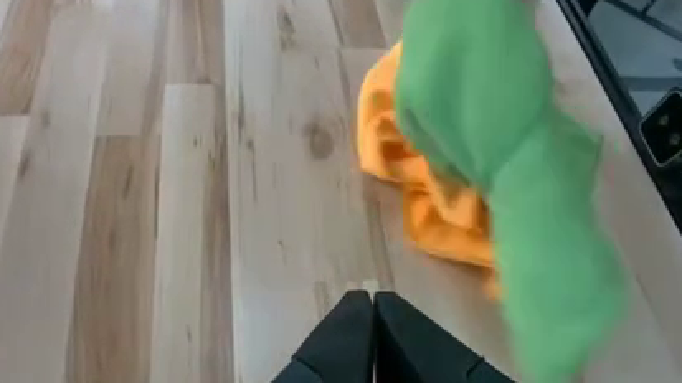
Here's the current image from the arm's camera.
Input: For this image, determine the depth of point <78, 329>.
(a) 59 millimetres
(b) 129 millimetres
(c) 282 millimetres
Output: (c)
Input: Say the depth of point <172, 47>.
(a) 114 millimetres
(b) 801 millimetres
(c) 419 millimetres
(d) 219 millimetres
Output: (c)
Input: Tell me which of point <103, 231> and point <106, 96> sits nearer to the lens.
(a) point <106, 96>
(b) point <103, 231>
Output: (b)
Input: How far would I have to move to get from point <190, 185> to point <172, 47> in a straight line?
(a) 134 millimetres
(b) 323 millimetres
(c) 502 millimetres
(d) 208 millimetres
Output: (a)
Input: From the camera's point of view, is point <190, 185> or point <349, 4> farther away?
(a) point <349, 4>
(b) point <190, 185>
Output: (a)
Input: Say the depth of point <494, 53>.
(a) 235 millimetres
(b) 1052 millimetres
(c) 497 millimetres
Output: (a)
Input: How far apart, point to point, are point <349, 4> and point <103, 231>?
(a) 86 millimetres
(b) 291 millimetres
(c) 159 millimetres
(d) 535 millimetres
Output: (b)
